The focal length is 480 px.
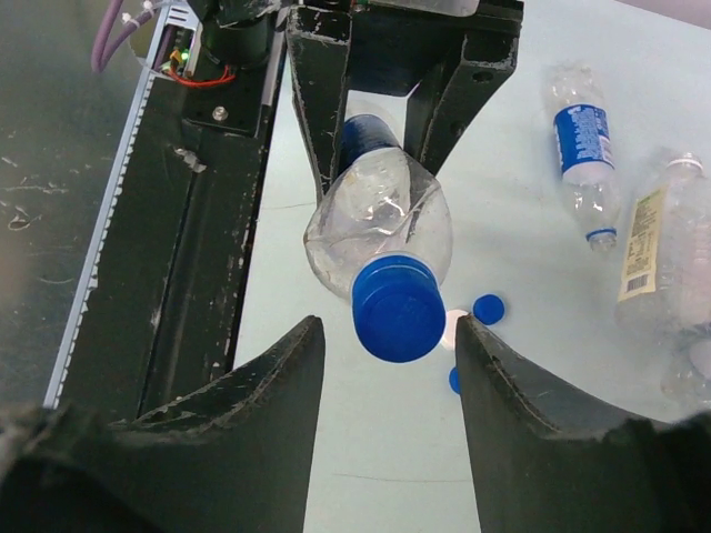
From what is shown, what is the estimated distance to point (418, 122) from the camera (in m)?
0.218

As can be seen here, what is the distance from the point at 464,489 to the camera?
422 mm

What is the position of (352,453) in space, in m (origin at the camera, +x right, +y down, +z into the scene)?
(-0.002, 0.162, 0.415)

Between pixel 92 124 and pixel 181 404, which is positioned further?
pixel 92 124

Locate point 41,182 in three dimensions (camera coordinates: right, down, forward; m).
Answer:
(-0.274, -0.074, 0.437)

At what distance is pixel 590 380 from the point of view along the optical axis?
478 millimetres

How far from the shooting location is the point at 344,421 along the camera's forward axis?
0.423 meters

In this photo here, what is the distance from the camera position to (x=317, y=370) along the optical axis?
136 millimetres

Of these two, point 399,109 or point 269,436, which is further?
point 399,109

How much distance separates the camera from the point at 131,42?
504mm

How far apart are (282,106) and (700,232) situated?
471 millimetres

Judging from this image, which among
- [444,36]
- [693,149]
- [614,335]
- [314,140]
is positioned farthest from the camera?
[693,149]

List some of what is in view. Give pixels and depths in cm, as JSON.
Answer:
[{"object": "blue cap", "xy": [398, 309], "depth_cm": 14.5}]

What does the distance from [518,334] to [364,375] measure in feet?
0.544

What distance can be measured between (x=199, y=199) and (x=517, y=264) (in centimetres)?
32.9

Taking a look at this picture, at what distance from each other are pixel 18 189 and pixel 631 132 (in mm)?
687

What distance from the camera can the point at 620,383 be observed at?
483 mm

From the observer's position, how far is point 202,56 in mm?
504
